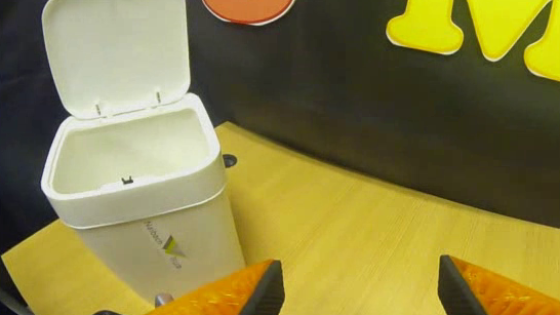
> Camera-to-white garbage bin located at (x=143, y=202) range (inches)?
12.0 inches.
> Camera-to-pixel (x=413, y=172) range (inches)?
24.0 inches.
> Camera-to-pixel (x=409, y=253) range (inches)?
20.6 inches.
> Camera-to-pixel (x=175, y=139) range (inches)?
19.7 inches.
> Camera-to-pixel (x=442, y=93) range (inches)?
17.8 inches.
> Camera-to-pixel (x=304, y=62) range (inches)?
23.4 inches.
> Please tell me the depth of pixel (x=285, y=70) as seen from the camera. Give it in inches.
25.0 inches.
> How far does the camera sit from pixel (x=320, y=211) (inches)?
24.8 inches.
